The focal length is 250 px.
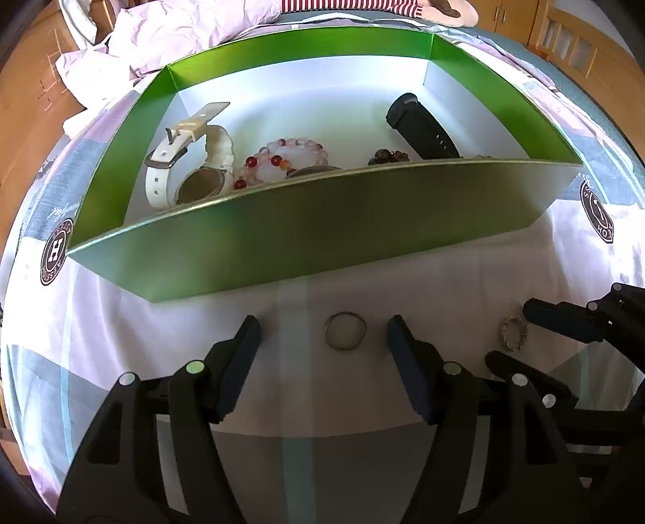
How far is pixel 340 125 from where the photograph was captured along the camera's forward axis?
0.601 feet

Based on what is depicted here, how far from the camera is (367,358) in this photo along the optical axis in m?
0.111

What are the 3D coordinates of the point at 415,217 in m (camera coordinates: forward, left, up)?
(0.096, -0.038, 0.016)

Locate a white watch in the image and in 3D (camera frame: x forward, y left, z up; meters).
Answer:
[189,161], at (0.176, 0.112, 0.080)

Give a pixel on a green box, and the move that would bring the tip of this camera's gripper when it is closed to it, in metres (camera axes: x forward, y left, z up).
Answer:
(322, 225), offset (-0.042, 0.000, 0.046)

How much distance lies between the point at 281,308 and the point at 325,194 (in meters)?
0.070

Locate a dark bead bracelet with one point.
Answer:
[389,156]

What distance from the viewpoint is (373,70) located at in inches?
7.90

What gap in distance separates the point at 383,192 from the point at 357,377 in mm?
84

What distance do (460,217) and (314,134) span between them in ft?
0.427

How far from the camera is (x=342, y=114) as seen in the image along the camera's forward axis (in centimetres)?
19.1

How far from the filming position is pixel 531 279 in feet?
0.398

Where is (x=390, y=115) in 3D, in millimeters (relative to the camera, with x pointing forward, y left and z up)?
(161, -51, 106)

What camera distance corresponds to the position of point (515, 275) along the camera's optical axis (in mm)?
123

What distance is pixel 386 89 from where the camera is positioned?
214mm

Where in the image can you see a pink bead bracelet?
(281, 161)

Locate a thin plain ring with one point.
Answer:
(346,331)

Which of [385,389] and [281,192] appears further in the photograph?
[385,389]

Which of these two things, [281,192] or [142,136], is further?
[142,136]

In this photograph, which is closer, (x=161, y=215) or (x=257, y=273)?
(x=161, y=215)

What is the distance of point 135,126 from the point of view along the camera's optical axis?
116 mm

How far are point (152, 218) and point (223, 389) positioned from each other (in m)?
0.058

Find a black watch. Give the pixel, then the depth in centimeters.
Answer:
(423, 125), 14.8 centimeters
